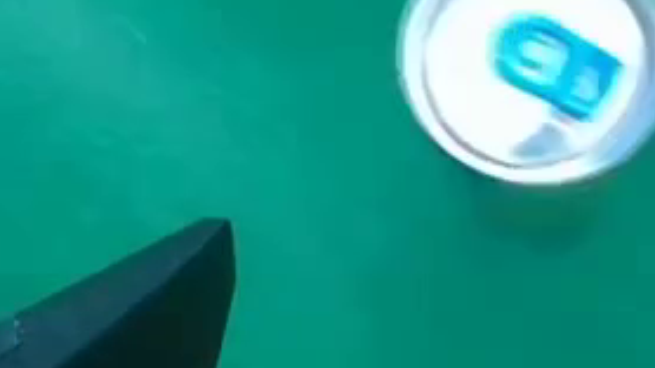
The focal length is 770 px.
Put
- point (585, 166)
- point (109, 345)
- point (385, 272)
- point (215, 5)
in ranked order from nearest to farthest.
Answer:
point (109, 345), point (585, 166), point (385, 272), point (215, 5)

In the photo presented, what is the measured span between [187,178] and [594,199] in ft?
0.505

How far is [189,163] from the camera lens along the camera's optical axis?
306mm

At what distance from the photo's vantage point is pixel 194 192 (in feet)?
0.997

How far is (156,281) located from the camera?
0.288 feet

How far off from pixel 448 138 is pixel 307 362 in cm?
15.6

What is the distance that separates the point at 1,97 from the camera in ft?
1.084

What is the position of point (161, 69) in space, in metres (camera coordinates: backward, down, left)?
(-0.315, -0.046, 0.065)

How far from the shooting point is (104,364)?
0.254ft

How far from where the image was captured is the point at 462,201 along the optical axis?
277 millimetres

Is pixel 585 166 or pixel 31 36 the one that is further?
pixel 31 36

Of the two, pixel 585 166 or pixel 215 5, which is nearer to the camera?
pixel 585 166

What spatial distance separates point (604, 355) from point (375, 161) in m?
0.107

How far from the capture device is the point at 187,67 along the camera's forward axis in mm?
313

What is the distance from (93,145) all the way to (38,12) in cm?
6.4

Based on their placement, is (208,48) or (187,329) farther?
(208,48)

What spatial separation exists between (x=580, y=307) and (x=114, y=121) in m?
0.193

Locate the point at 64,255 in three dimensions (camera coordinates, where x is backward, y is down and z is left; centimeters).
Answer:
(-31.3, 2.7, 9.9)

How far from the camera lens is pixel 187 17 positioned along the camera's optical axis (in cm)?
31.6

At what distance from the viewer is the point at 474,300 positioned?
0.889 feet

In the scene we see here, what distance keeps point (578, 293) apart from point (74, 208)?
194mm

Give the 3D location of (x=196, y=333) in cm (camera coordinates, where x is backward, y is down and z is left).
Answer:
(-9.7, 1.8, 1.5)

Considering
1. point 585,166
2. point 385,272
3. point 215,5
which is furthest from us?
point 215,5
